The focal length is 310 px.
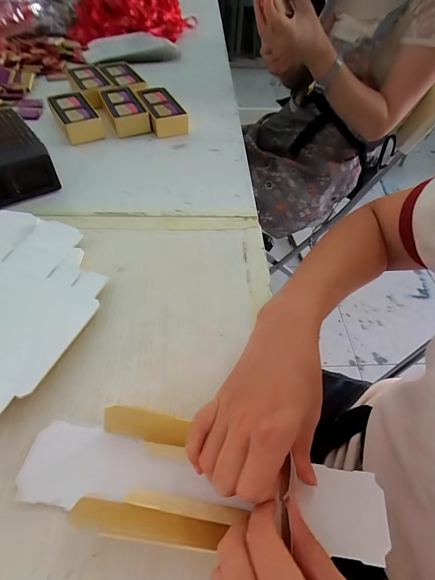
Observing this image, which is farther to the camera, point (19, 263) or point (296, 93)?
point (296, 93)

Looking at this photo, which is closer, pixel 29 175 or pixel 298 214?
pixel 29 175

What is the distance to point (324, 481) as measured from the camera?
0.746 feet

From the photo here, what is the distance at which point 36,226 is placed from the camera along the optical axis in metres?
0.359

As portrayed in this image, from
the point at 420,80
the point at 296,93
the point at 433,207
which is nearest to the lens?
the point at 433,207

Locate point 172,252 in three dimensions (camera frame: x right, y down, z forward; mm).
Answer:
(-53, -44, 361)

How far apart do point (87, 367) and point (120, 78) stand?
558 mm

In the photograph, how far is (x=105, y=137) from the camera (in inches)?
19.55

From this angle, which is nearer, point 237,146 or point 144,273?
point 144,273

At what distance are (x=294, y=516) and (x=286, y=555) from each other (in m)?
0.036

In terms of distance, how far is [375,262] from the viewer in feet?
1.042

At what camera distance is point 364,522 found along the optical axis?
21.2 cm

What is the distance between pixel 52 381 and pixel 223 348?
14.6 centimetres

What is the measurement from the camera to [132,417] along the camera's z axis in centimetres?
22.8

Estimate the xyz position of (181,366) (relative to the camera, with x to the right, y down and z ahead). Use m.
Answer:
(-0.032, 0.067, 0.276)

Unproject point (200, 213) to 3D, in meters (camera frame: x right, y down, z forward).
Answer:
(-0.021, -0.099, 0.404)

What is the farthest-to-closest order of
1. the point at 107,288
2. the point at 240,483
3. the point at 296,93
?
the point at 296,93, the point at 107,288, the point at 240,483

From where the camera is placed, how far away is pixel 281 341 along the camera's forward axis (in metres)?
0.223

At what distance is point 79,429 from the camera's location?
23.9 centimetres

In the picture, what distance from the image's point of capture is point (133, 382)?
0.265 m

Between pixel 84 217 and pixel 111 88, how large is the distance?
316mm

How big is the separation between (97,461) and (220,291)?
187mm

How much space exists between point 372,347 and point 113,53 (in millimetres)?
1250
